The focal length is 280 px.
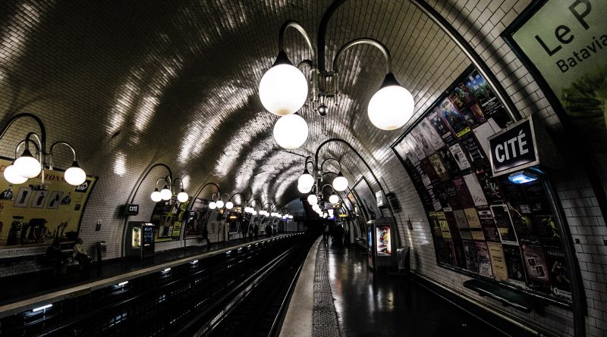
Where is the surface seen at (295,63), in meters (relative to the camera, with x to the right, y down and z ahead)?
(-0.20, -2.66, 7.20)

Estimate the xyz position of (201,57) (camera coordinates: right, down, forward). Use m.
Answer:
(-2.52, -2.73, 6.99)

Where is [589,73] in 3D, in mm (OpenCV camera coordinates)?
(2479, -821, 2455)

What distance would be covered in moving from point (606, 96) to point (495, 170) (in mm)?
1076

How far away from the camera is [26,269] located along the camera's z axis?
834 centimetres

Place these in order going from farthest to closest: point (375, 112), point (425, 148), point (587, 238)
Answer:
point (425, 148) → point (587, 238) → point (375, 112)

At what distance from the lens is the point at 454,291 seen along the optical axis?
6090 mm

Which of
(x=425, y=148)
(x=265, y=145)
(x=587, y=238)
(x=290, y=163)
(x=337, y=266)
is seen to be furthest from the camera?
(x=290, y=163)

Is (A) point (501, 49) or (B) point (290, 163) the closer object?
(A) point (501, 49)

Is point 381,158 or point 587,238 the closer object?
point 587,238

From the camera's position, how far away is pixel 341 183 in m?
5.79

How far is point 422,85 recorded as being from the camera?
192 inches

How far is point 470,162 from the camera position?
15.3 ft

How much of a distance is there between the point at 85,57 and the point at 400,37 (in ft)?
20.8

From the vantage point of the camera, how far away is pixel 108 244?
1141cm

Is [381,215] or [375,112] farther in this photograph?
[381,215]

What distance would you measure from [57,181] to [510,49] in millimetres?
11176

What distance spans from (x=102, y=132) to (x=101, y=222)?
4443 millimetres

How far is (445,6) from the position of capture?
11.2 ft

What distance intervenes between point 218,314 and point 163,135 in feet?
20.8

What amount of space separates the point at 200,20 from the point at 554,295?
742cm

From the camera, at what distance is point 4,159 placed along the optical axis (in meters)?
6.98

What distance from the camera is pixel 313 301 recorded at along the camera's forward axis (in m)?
6.17
